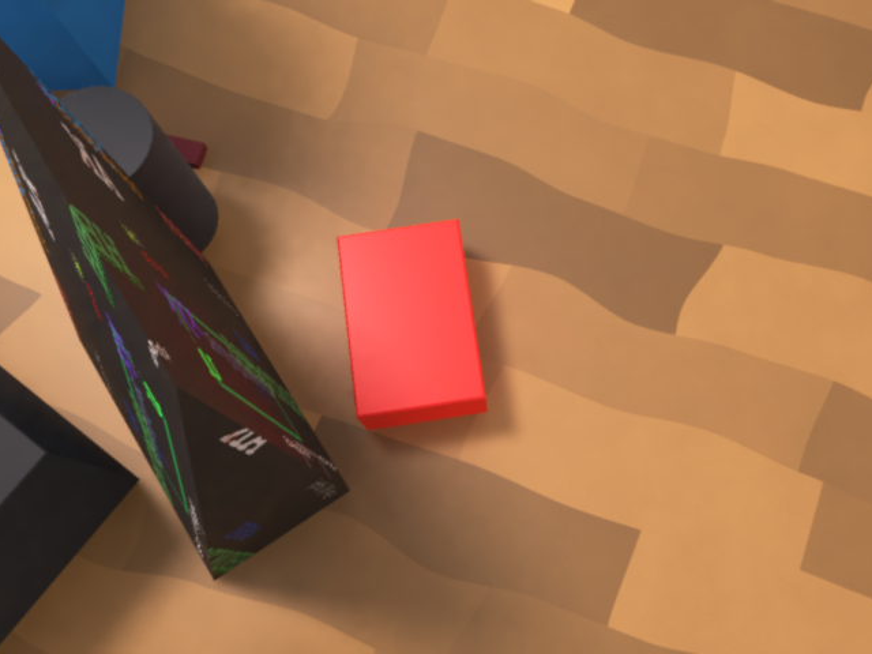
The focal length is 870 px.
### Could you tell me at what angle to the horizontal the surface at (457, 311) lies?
0 degrees

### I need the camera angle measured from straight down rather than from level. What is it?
17 degrees

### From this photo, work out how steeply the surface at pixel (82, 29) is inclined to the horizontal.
90 degrees

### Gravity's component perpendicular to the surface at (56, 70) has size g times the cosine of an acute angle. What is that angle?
90 degrees

